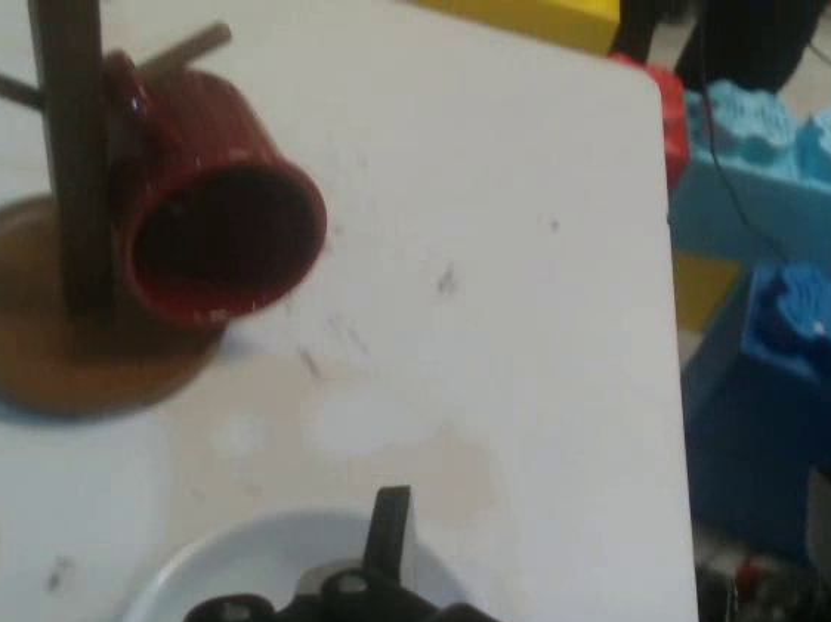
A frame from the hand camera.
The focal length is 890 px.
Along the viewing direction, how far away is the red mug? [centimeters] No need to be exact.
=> 49
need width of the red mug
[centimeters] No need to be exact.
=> 9
